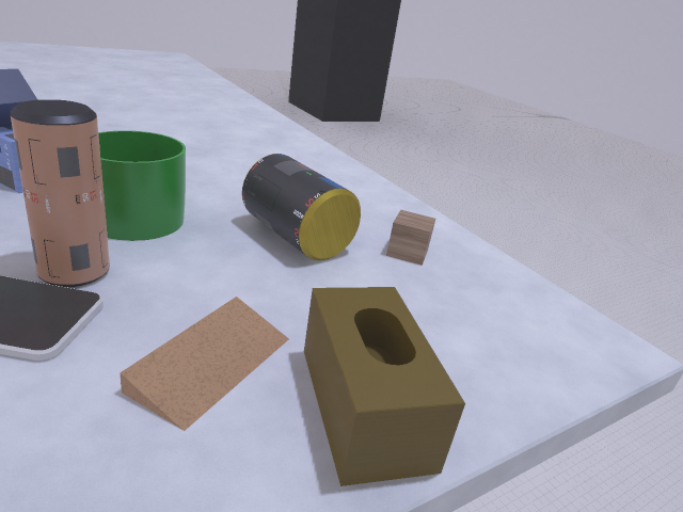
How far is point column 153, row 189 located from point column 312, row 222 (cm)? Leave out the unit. 15
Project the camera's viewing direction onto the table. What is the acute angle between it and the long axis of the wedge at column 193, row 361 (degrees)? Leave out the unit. 24
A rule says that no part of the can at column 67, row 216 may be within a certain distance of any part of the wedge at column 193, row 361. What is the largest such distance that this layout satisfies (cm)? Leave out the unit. 11
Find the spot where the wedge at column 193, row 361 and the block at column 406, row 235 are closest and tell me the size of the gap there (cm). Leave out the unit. 18
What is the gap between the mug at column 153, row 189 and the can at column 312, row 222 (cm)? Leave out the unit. 6
